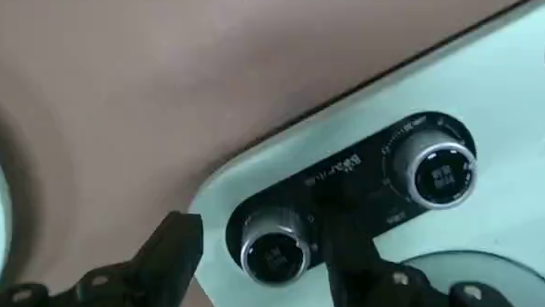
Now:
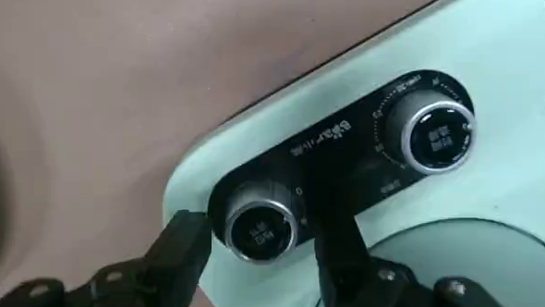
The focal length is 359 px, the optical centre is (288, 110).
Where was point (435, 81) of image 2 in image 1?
[440, 123]
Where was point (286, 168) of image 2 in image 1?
[299, 197]
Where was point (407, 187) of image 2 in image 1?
[411, 219]
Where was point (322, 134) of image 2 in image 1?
[334, 167]
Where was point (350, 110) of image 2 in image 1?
[361, 146]
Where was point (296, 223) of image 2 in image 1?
[307, 248]
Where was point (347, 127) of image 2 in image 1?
[357, 161]
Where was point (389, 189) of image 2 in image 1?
[394, 220]
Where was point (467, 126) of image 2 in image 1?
[469, 166]
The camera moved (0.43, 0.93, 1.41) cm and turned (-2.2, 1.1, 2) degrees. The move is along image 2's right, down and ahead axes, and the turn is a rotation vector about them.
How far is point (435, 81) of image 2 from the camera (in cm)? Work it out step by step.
Same point in image 1: (440, 123)
Lens distortion: small
Corrected for the turn = (440, 123) rotated by (2.2, -1.1, -2) degrees = (432, 104)
Shift in y = 104 - 81 = 23 px
Pixels from centre = 104 - 110 = -6 px
Depth = (focal length × move down - pixels from centre × move ahead) / shift = (359 × 0.93 - (-6) × 1.41) / 23 = (333.87 - (-8.46)) / 23 = 342.33 / 23 = 14.9 cm
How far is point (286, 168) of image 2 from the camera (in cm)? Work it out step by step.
Same point in image 1: (299, 197)
Lens distortion: small
Corrected for the turn = (299, 197) rotated by (2.2, -1.1, -2) degrees = (295, 182)
Shift in y = 182 - 168 = 14 px
Pixels from centre = 182 - 110 = 72 px
Depth = (focal length × move down - pixels from centre × move ahead) / shift = (359 × 0.93 - 72 × 1.41) / 14 = (333.87 - 101.52) / 14 = 232.35 / 14 = 16.6 cm
